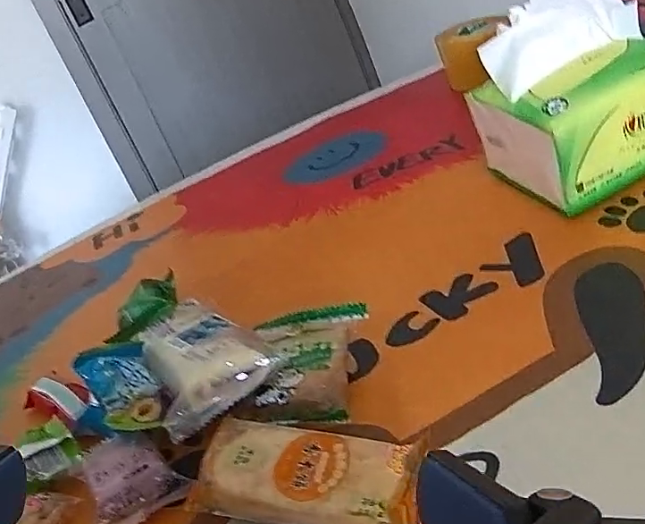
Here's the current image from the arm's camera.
(1) If I'm looking through this camera, how far away is the orange cracker packet at pixel (311, 476)? Use a full sentence.
Solution: From the lens, the orange cracker packet at pixel (311, 476) is about 23.7 centimeters away.
(2) Please report the distance between the lens and the spot at pixel (226, 117). Use a full sentence.
Solution: The distance between the lens and the spot at pixel (226, 117) is 203.2 centimeters.
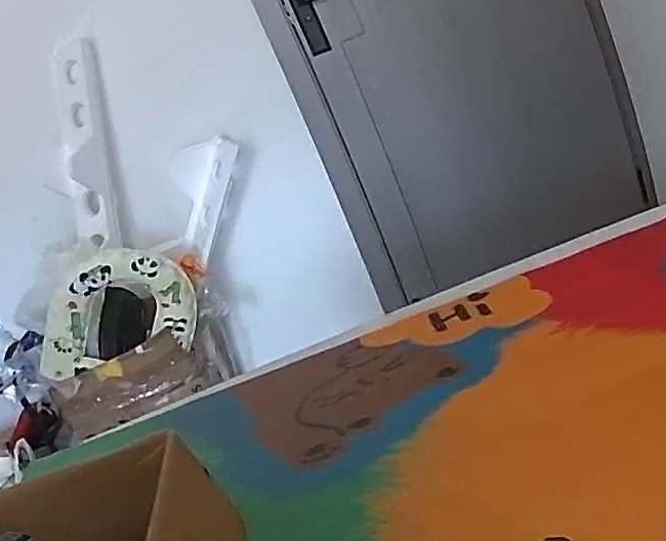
(3) If I'm looking through this camera, how far away is the spot at pixel (283, 195)? Use a full sentence.
Solution: From the lens, the spot at pixel (283, 195) is about 203.5 centimeters away.
(4) Please report the distance between the lens and the spot at pixel (178, 250). Use a full sentence.
Solution: The distance between the lens and the spot at pixel (178, 250) is 188.1 centimeters.
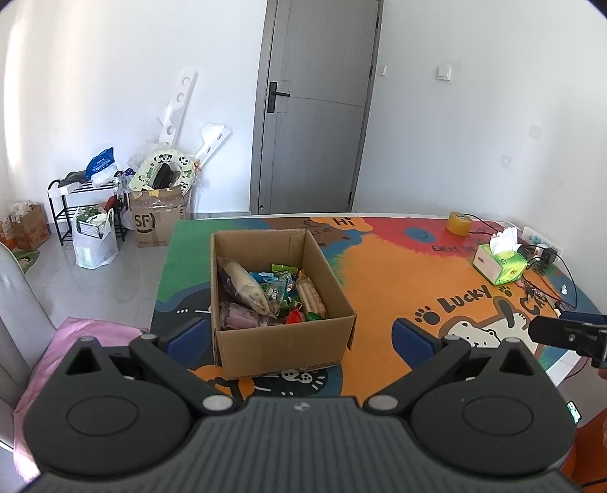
(5) If I'm looking through this camera, how far away is the spot at pixel (238, 99)? Use a full sentence.
Solution: From the lens, the spot at pixel (238, 99) is about 169.1 centimeters away.
(6) Please report the distance between the lens and the colourful cartoon table mat at pixel (398, 273). Use a full sentence.
Solution: The distance between the lens and the colourful cartoon table mat at pixel (398, 273) is 55.7 centimeters.
